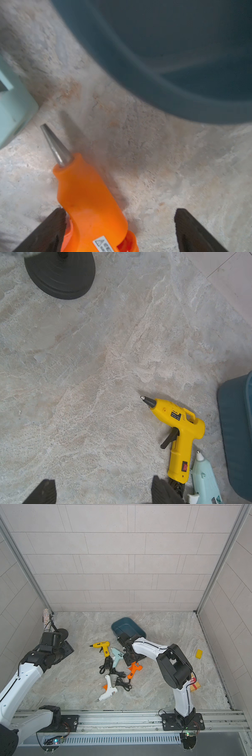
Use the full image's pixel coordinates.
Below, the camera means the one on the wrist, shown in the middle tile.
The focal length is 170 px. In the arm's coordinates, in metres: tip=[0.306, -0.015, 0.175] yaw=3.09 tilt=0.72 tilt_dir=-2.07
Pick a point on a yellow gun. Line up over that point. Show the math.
Yellow gun: at (179, 429)
Spot straight below the gripper: (64, 444)
Offset right in the image ≈ 0.192 m
Offset up in the image ≈ 0.016 m
Image right, in the arm's axes = (cos(yaw), sin(yaw)) = (cos(3.09), sin(3.09)) = (-0.999, 0.052)
Image up, in the arm's axes = (-sin(yaw), cos(yaw)) = (-0.052, -0.999)
Move = offset right × image right + offset up × image up = 0.192 × (-0.999, 0.052) + 0.016 × (-0.052, -0.999) = (-0.193, -0.006) m
Goal = tip + move = (0.306, -0.015) + (-0.193, -0.006) = (0.113, -0.021) m
Length of the move = √((-0.193)² + (-0.006)²) = 0.193 m
Lined up already (within 0.02 m)? 0.193 ≥ 0.02, so no
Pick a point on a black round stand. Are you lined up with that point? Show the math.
Black round stand: at (60, 272)
Spot straight below the gripper: (64, 444)
Offset right in the image ≈ -0.017 m
Offset up in the image ≈ 0.240 m
Image right, in the arm's axes = (cos(yaw), sin(yaw)) = (cos(3.09), sin(3.09)) = (-0.999, 0.052)
Image up, in the arm's axes = (-sin(yaw), cos(yaw)) = (-0.052, -0.999)
Move = offset right × image right + offset up × image up = -0.017 × (-0.999, 0.052) + 0.240 × (-0.052, -0.999) = (0.005, -0.241) m
Goal = tip + move = (0.306, -0.015) + (0.005, -0.241) = (0.311, -0.256) m
Length of the move = √(0.005² + (-0.241)²) = 0.241 m
Lined up (within 0.02 m)? 0.241 ≥ 0.02, so no
